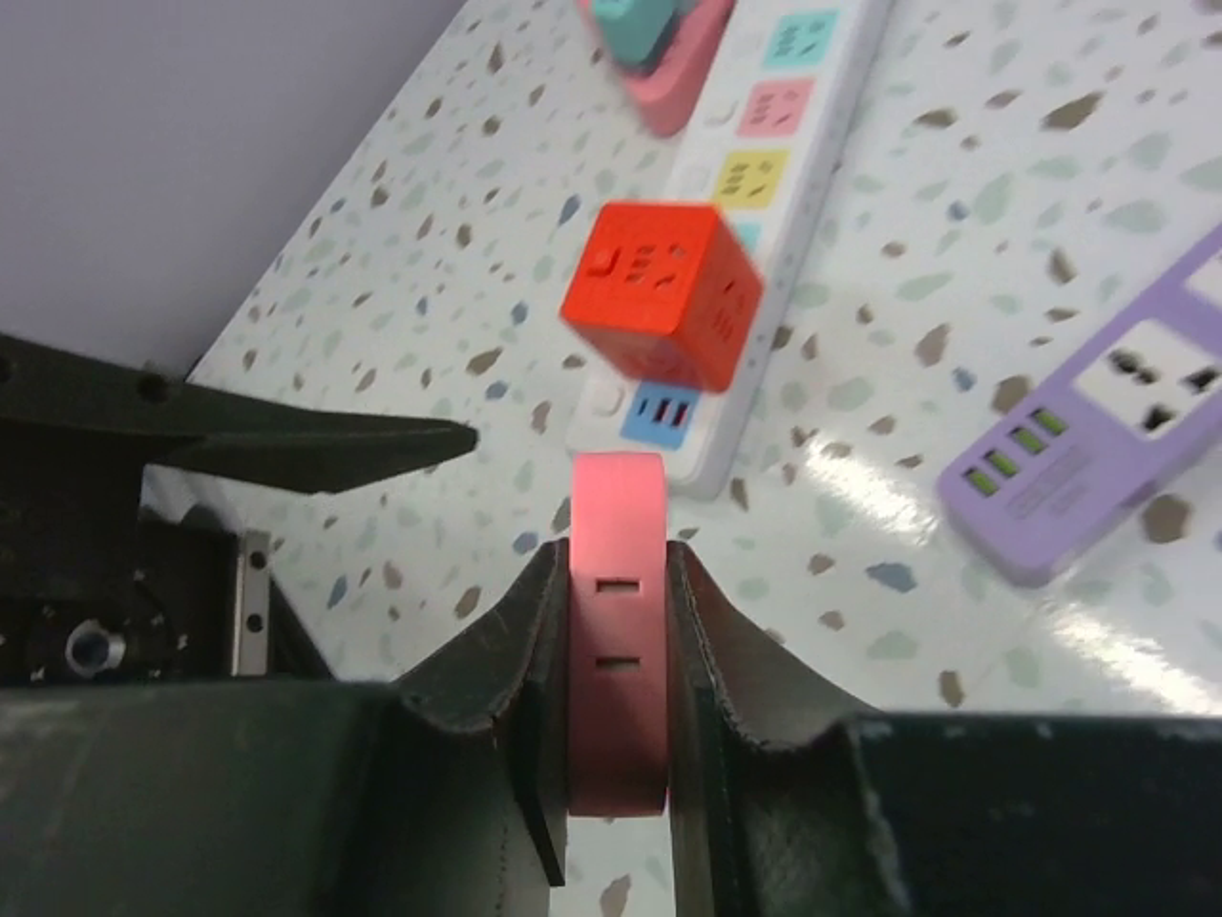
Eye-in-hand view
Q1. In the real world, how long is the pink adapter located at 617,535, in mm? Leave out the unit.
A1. 58

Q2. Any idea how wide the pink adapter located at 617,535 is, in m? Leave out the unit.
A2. 0.012

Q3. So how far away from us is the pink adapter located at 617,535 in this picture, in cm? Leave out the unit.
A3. 12.6

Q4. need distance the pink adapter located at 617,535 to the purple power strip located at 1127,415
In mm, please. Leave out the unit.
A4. 218

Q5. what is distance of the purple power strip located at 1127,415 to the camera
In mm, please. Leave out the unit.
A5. 255

